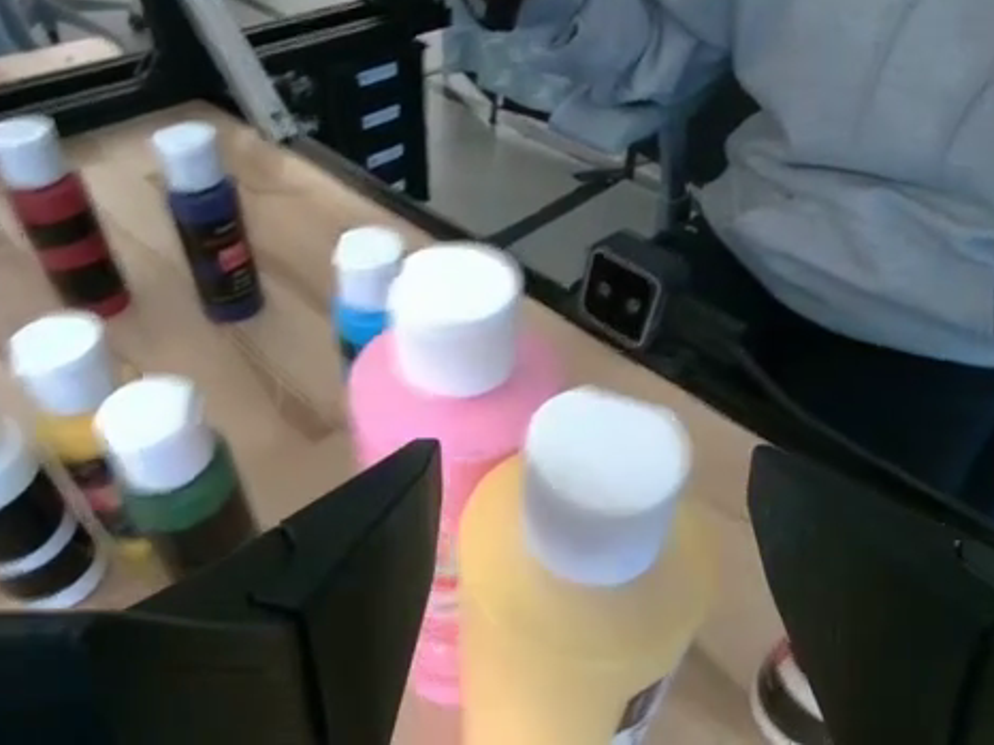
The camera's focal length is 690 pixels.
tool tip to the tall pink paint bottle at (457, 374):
4.8 centimetres.
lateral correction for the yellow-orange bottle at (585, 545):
0.3 centimetres to the left.
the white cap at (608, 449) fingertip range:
0.7 centimetres.
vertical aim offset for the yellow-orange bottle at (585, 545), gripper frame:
1.0 centimetres down.
